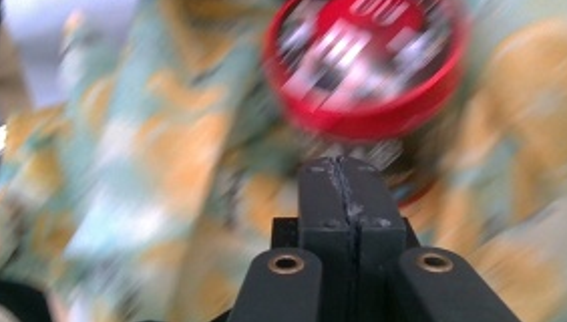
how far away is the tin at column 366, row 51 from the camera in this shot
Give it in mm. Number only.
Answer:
135
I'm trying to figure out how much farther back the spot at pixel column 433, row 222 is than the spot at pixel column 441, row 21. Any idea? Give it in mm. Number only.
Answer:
36
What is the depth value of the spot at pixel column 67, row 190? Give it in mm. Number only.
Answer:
216
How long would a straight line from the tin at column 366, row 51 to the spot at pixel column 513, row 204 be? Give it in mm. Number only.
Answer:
81
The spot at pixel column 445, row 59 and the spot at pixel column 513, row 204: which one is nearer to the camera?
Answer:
spot at pixel column 445, row 59
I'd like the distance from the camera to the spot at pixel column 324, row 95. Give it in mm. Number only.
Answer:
132
